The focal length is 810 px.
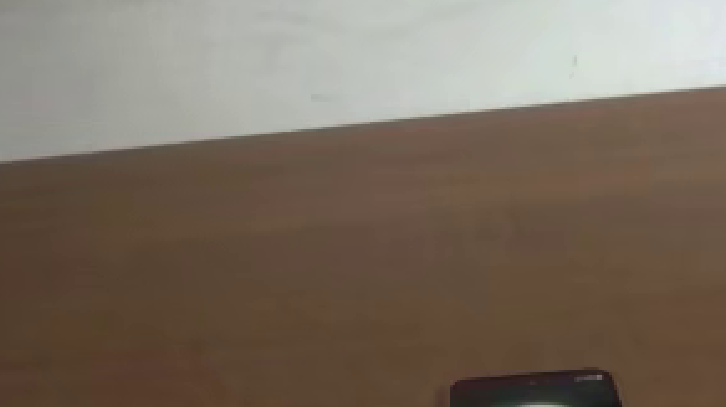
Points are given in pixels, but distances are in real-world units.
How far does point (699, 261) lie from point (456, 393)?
16.0 centimetres

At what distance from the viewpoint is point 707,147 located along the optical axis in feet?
1.724

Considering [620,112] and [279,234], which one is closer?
[279,234]

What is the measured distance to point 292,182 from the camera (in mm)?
556

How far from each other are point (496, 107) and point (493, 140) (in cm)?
5.8

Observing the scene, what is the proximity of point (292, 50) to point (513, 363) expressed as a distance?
0.330m

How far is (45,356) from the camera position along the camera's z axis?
420 mm

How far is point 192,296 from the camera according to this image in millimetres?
450

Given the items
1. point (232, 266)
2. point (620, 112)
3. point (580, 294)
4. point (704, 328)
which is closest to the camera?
point (704, 328)

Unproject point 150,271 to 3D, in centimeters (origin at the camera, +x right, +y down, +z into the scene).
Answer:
(-12.3, 4.0, 47.8)

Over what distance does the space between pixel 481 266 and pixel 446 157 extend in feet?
0.460

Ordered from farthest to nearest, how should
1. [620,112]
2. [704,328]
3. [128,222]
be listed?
[620,112] > [128,222] > [704,328]

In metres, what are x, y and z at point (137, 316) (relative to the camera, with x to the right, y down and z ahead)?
(-0.120, 0.061, 0.441)

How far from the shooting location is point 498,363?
36.7 centimetres

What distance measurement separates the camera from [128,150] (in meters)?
0.645

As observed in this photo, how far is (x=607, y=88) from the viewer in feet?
2.016

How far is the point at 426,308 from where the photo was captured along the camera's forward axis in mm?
412

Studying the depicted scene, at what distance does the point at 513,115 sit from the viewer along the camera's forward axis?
0.610 metres

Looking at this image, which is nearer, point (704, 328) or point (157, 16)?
point (704, 328)

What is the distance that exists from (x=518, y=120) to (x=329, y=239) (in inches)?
7.73

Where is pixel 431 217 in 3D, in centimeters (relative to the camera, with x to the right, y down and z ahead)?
(4.2, 0.8, 49.1)

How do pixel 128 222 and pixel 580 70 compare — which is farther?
pixel 580 70

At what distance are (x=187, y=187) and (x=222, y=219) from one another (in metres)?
0.061
